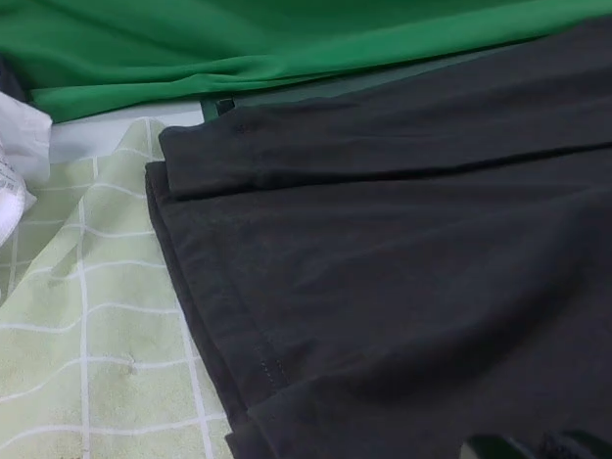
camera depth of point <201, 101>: 62.2 centimetres
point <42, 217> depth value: 50.1 centimetres
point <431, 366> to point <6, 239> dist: 22.5 centimetres
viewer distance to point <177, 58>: 62.7 centimetres
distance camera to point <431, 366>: 35.6 centimetres
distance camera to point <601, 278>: 40.2 centimetres
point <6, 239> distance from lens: 44.1 centimetres
